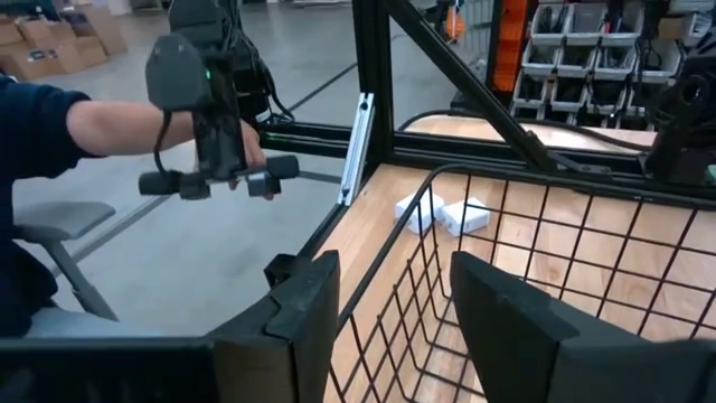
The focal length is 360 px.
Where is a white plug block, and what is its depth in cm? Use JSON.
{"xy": [476, 219], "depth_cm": 41.2}
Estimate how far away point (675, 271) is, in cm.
34.1
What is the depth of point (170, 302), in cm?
144.9
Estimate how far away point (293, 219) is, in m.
1.844
